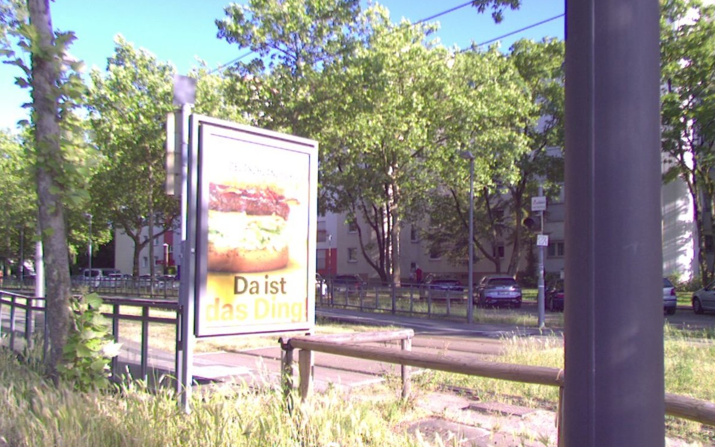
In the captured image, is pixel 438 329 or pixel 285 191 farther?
pixel 438 329

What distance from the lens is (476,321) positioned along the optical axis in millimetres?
16302

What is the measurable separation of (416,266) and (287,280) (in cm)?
4795

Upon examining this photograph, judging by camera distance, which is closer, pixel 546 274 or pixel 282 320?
pixel 282 320

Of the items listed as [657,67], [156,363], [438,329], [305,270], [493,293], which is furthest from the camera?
[493,293]

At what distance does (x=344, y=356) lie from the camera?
393 inches

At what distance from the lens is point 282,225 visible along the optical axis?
6039mm

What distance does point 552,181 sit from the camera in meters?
39.1

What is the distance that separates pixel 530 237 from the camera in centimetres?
4285

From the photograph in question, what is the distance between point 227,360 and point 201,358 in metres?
0.55

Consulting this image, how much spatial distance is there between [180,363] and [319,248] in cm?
393

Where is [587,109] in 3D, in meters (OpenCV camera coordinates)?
(0.76, -0.36, 1.97)

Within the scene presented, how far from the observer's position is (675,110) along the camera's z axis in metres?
1.92

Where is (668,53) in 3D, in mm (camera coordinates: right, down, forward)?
(1002, -528, 1904)

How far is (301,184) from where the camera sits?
6.26 m

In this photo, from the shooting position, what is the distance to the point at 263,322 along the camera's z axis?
229 inches

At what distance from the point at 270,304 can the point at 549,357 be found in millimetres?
4770

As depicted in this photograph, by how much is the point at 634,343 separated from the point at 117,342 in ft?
29.2

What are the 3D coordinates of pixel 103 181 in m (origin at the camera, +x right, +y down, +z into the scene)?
(-16.47, -2.58, 40.43)

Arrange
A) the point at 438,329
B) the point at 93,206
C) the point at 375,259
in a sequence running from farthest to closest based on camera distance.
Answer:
the point at 375,259 → the point at 93,206 → the point at 438,329

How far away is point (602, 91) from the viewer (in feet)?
6.34

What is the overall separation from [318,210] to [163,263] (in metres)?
77.0

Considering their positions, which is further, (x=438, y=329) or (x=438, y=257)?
(x=438, y=257)
